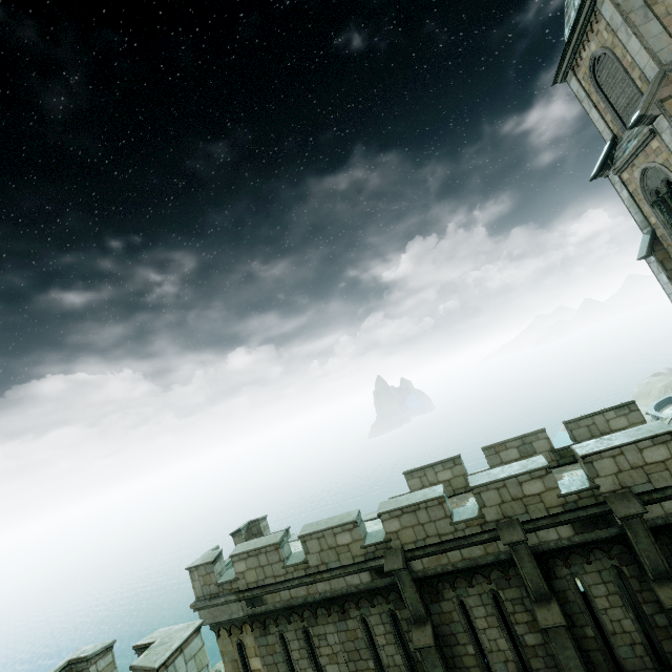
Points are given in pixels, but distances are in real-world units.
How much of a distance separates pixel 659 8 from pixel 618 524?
746 inches

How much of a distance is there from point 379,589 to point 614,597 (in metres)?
6.32

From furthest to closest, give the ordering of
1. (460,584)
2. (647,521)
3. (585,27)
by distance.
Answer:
(585,27), (460,584), (647,521)

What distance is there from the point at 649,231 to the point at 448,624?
751 inches

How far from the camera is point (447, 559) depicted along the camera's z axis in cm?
995

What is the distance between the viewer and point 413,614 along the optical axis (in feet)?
33.1

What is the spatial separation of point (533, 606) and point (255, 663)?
9763 mm

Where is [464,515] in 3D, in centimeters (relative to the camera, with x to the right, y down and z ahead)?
(384, 534, 1002)

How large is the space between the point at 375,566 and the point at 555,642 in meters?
4.86

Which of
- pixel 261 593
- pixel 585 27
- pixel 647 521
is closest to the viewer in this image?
pixel 647 521

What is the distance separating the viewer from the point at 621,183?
16.7 metres

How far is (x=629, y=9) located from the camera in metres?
13.4

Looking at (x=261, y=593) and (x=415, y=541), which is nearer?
(x=415, y=541)

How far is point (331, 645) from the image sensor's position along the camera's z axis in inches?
438

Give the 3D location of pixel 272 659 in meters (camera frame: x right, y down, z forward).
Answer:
(-2.22, 11.34, 11.77)

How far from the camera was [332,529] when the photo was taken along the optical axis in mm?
11156

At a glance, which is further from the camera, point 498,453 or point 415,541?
point 498,453

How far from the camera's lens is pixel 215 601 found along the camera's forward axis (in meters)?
12.3

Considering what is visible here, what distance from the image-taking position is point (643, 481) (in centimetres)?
859

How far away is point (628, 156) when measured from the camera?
15281 millimetres

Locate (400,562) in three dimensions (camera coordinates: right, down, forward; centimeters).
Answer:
(193, 675, 1002)

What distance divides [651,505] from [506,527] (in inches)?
138

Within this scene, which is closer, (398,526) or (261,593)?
(398,526)
